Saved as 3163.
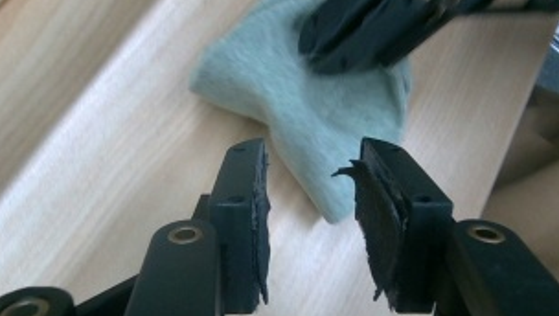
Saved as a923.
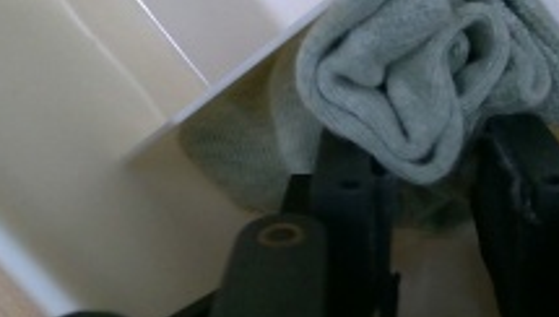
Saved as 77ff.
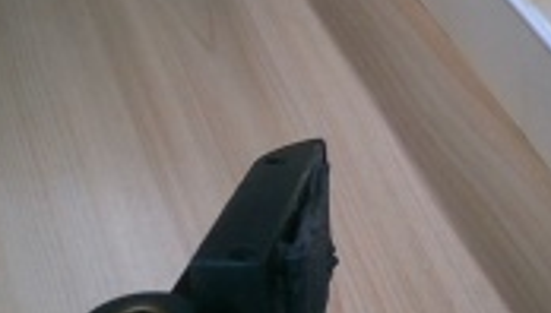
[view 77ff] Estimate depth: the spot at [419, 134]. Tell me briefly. Approximately 270mm.
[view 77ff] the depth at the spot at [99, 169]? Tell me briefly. Roughly 300mm.
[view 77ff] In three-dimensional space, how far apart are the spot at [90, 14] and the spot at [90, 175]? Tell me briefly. It's about 88mm.
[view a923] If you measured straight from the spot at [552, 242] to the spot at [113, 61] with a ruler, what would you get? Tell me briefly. I get 104mm.
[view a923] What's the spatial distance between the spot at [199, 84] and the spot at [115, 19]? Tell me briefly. It's about 23mm.
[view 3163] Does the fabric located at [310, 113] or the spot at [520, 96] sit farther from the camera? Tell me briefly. That's the spot at [520, 96].
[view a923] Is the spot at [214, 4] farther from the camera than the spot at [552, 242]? Yes
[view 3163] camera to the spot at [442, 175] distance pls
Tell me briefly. Close to 188mm.
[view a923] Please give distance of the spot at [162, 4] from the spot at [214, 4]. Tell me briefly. 11mm
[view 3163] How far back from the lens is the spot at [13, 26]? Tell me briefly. Roughly 155mm from the viewpoint.
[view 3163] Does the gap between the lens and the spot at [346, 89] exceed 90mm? Yes
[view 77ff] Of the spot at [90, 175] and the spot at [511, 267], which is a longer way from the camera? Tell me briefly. That's the spot at [90, 175].
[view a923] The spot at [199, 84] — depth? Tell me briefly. Roughly 133mm from the viewpoint.
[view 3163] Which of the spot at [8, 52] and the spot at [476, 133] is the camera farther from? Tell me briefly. That's the spot at [476, 133].
